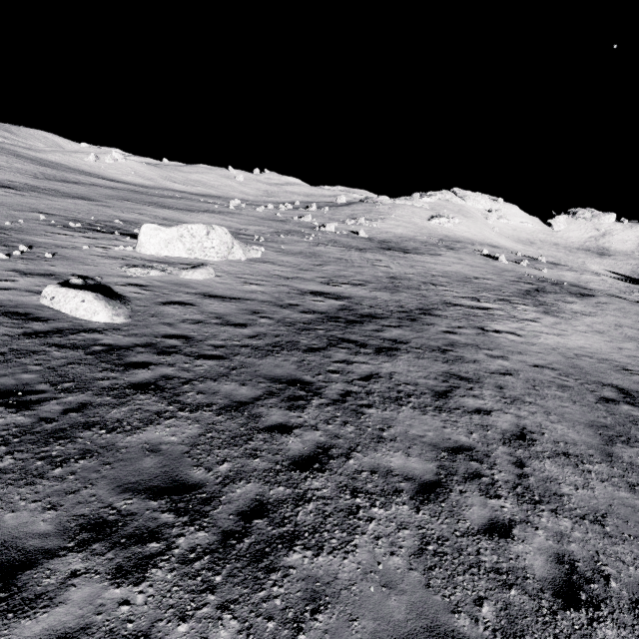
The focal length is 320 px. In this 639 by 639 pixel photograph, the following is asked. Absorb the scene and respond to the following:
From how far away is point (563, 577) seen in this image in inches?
182

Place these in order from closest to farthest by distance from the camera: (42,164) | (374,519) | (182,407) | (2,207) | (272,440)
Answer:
(374,519), (272,440), (182,407), (2,207), (42,164)

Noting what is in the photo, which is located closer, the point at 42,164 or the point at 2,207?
the point at 2,207

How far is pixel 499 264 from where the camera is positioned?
51.5 meters

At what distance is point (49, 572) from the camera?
3.53m

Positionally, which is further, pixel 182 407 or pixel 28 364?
pixel 28 364

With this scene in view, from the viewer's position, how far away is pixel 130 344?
891 centimetres

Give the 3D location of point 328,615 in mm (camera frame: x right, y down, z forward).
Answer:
(108, 3355, 3621)

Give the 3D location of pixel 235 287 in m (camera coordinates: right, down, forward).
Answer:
(-4.29, -1.65, 16.25)

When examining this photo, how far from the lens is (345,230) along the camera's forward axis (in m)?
60.1

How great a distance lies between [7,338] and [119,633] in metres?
8.18

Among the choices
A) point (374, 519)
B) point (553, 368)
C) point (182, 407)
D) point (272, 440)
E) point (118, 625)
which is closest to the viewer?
point (118, 625)

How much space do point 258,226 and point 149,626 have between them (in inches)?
1723

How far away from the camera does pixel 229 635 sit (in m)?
3.29

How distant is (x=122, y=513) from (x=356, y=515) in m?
3.32

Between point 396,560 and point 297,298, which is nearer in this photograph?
point 396,560

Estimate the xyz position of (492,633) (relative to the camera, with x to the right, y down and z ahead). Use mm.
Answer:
(2043, 3703, 3768)

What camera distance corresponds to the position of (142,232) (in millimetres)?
18266

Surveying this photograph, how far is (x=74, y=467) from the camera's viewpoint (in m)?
4.85

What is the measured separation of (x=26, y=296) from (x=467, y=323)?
19451 mm

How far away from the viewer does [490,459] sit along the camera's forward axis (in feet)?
22.7

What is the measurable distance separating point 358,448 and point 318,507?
1.72 m

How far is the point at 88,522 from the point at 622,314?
38.7 metres
